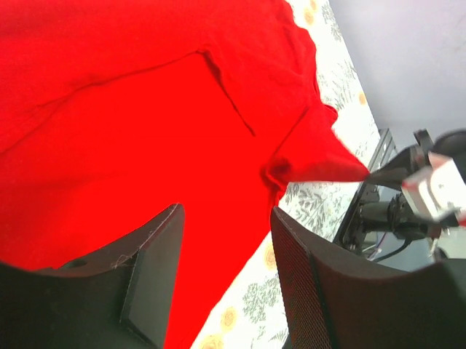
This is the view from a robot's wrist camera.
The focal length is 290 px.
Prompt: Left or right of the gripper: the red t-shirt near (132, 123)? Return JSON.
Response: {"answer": "left"}

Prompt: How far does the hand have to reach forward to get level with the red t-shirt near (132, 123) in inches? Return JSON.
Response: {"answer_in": 5.4}

